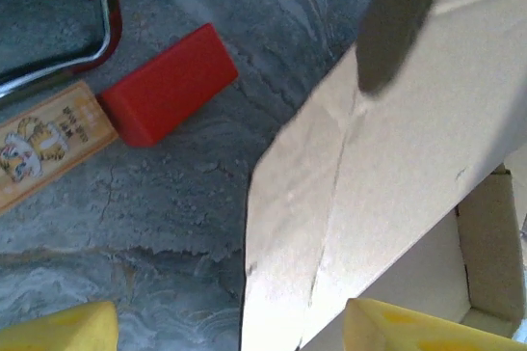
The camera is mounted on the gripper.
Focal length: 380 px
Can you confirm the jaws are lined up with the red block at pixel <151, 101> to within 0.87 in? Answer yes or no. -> no
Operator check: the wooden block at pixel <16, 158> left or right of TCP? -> left
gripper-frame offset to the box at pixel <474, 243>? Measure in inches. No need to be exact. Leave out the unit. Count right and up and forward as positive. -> [10, -6, 10]
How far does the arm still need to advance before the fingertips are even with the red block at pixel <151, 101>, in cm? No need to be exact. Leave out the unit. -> 9
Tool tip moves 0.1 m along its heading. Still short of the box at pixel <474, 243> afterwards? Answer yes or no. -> yes
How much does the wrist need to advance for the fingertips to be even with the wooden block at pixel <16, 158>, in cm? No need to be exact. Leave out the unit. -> 7
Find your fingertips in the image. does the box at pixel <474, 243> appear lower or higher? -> higher
